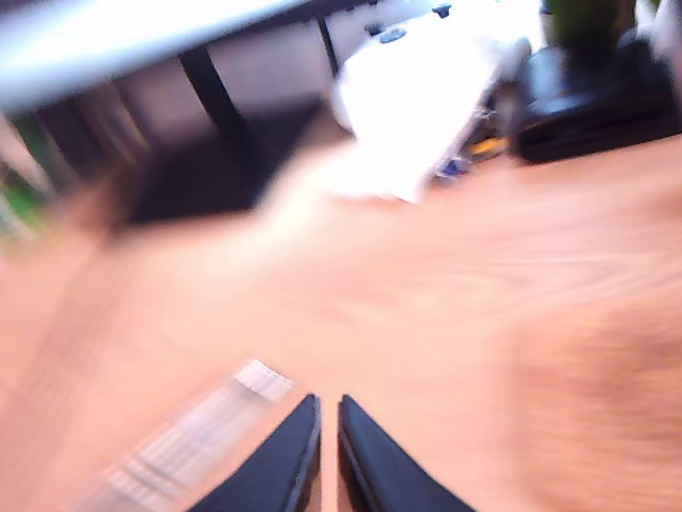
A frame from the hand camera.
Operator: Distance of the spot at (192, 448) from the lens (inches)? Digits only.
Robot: 12.6
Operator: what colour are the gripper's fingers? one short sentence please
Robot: the gripper's fingers are dark grey, close to black.
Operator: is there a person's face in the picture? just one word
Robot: no
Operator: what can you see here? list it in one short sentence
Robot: there's a wooden surface with a blurry clear and white strip, a bright white object, a brown textured patch, a black base with something green on it, and two gripper fingers.
